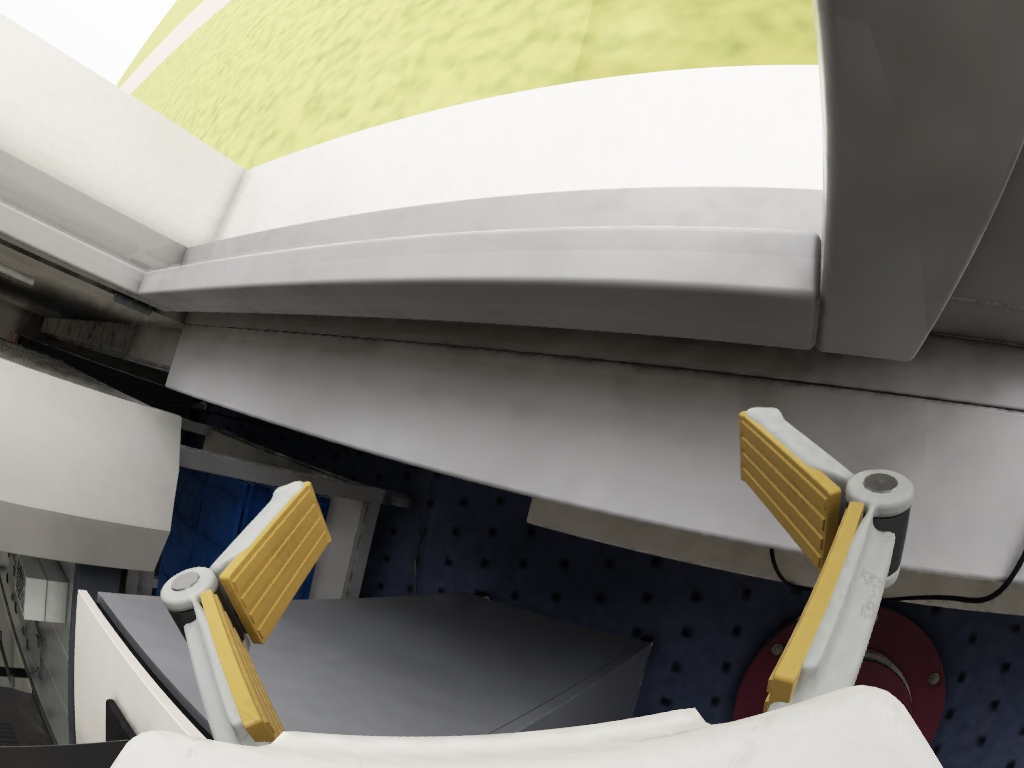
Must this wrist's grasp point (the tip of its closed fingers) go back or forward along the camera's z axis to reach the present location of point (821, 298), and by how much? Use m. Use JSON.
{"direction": "forward", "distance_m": 0.045}

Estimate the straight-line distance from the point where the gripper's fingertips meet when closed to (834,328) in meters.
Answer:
0.18

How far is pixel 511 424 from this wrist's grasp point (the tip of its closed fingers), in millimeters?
241

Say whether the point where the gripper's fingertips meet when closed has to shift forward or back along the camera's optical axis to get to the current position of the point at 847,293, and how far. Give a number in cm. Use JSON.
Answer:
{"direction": "forward", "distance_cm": 2.7}

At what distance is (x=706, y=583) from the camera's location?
107.7 centimetres

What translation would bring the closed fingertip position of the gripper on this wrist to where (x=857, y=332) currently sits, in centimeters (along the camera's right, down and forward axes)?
(17.2, -5.9, 5.9)

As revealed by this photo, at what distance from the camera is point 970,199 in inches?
4.42

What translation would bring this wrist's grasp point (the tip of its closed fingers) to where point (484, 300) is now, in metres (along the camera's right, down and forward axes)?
(-0.022, -0.086, 0.168)

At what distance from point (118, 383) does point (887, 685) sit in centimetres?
272.8

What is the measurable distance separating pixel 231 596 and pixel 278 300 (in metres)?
0.41

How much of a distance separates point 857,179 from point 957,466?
9.35 inches

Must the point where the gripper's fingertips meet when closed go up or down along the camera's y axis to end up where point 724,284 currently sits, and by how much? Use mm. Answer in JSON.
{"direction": "up", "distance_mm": 80}

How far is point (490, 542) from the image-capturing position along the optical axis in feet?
4.49

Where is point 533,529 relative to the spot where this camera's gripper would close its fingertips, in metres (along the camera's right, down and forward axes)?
(0.051, 0.340, 1.150)

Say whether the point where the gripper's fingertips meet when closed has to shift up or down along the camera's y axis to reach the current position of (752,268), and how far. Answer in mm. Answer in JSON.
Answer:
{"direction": "up", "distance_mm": 87}

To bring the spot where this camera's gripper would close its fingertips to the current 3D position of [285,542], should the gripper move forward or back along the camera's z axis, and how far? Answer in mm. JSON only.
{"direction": "back", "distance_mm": 22}

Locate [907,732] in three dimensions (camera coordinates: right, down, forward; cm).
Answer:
(3.8, 3.3, 3.3)

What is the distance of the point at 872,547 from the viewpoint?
0.292 ft

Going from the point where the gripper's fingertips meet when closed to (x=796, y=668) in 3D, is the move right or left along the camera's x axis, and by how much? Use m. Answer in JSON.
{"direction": "right", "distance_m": 0.038}

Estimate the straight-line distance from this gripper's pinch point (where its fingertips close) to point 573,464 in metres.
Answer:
0.21
